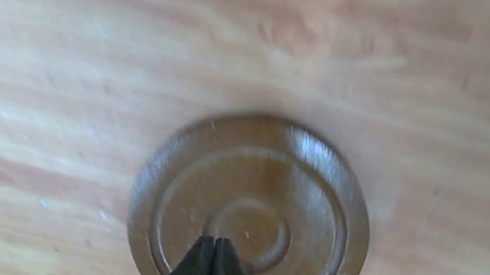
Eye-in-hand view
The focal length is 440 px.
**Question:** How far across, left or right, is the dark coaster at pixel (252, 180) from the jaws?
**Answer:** 1.5 centimeters right

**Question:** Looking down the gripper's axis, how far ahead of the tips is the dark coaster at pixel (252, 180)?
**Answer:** Around 4.8 centimeters

